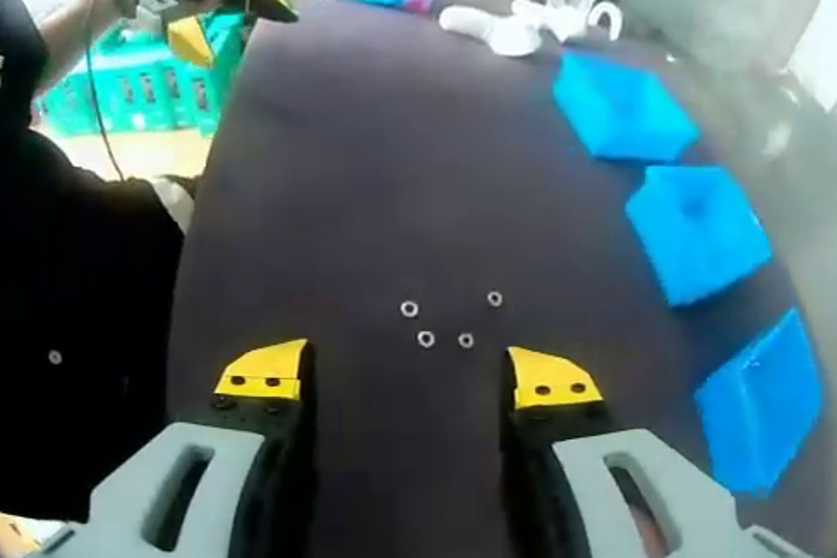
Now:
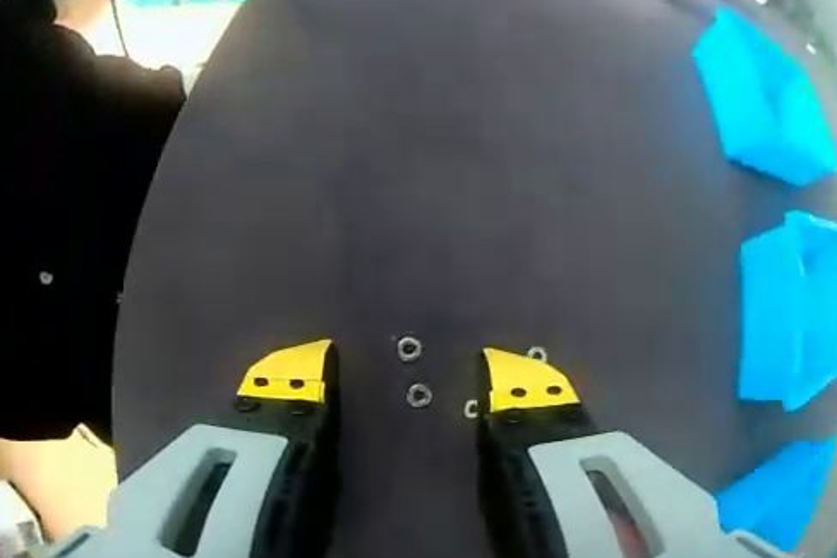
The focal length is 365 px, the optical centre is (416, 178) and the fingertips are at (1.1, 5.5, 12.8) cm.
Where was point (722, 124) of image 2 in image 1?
[584, 135]
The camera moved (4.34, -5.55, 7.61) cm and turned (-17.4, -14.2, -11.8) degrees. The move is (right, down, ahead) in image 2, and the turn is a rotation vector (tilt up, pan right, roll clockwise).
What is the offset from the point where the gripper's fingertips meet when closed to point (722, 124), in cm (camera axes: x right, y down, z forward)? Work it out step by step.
Same point in image 1: (584, 135)
Lens distortion: too large to triangulate
Depth by eye ≈ 19.8 cm
Right of the camera ≈ 22.8 cm
Down from the camera ≈ -4.0 cm
From the fingertips = (right, down, depth) - fingertips = (22.8, -4.0, 19.8) - (1.1, 5.5, 12.8) = (21.7, -9.5, 7.0) cm
Is that point where the fingertips would close? no
